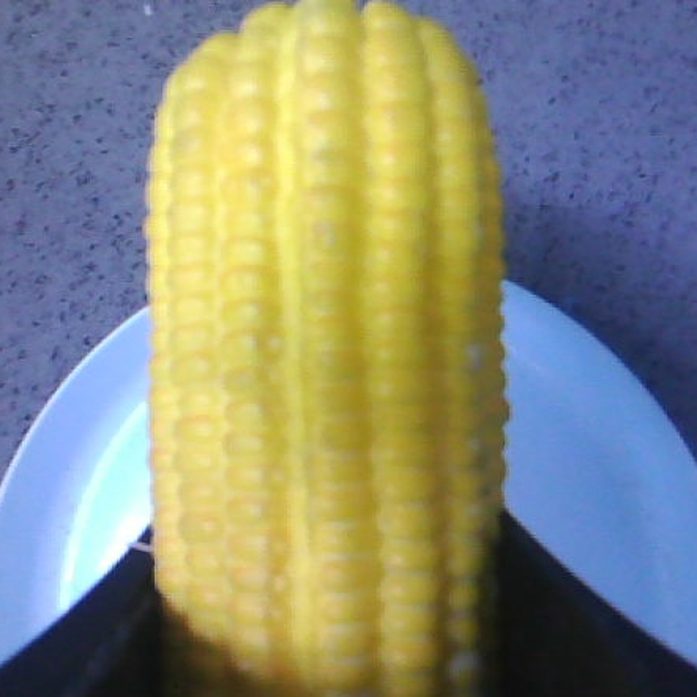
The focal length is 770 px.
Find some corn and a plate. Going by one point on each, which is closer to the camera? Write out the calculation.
Corn: pixel (324, 229), depth: about 8.4 cm
Plate: pixel (603, 484), depth: about 19.3 cm
Comparison: 8.4 < 19.3
Closer: corn
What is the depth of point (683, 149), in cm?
21.7
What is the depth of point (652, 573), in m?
0.184
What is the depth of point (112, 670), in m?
0.075
